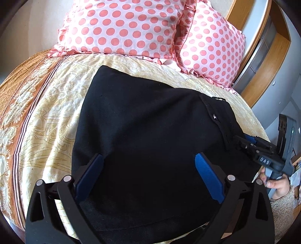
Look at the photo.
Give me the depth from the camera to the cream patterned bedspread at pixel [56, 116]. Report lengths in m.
0.136m, roughly.
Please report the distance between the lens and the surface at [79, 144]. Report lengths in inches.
Roughly 4.3in.
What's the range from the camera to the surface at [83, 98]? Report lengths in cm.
About 17.7cm from the camera.
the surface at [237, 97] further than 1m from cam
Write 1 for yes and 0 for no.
0
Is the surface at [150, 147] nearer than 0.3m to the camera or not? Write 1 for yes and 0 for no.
1
